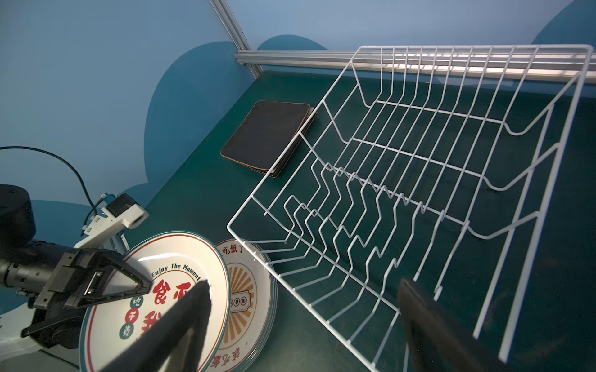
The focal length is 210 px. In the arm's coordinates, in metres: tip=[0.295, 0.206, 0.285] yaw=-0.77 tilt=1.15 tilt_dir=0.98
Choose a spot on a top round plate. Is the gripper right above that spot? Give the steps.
Top round plate: pixel (177, 257)
Where the gripper would land: (366, 323)
Error right in the picture ≈ -0.229 m
Error up in the picture ≈ 0.070 m
Picture right, in the arm's axes = (cos(yaw), sin(yaw)) = (cos(-0.77), sin(-0.77)) = (0.718, -0.696)
Picture up, in the arm's axes = (-sin(yaw), cos(yaw)) = (0.696, 0.718)
Move = error right × picture right + error up × picture up = -0.229 × (0.718, -0.696) + 0.070 × (0.696, 0.718) = (-0.116, 0.210) m
Goal = tip + move = (0.295, 0.206) + (-0.116, 0.210) = (0.179, 0.416) m
Length of the move = √((-0.116)² + 0.210²) = 0.240 m
Lined up (within 0.02 m)? 0.240 ≥ 0.02, so no
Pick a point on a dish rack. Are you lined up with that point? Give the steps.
Dish rack: pixel (413, 190)
Where the gripper would land: (366, 323)
Error right in the picture ≈ 0.111 m
Error up in the picture ≈ 0.168 m
Picture right, in the arm's axes = (cos(yaw), sin(yaw)) = (cos(-0.77), sin(-0.77)) = (0.718, -0.696)
Picture up, in the arm's axes = (-sin(yaw), cos(yaw)) = (0.696, 0.718)
Move = error right × picture right + error up × picture up = 0.111 × (0.718, -0.696) + 0.168 × (0.696, 0.718) = (0.197, 0.043) m
Goal = tip + move = (0.295, 0.206) + (0.197, 0.043) = (0.492, 0.249) m
Length of the move = √(0.197² + 0.043²) = 0.202 m
Lined up (within 0.02 m)? 0.202 ≥ 0.02, so no
